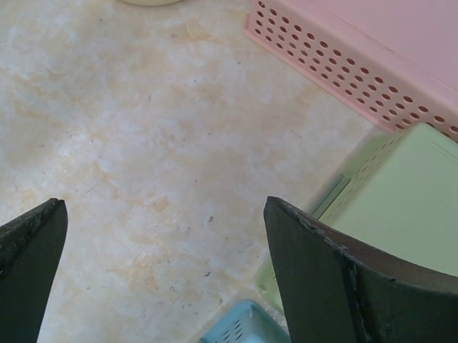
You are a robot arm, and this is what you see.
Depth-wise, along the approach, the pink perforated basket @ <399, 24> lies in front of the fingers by 21.0 cm.
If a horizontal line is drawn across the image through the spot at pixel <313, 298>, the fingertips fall above it.
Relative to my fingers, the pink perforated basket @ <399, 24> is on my right.
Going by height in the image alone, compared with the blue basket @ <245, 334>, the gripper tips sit higher.
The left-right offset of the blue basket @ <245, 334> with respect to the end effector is 6.1 cm to the right.
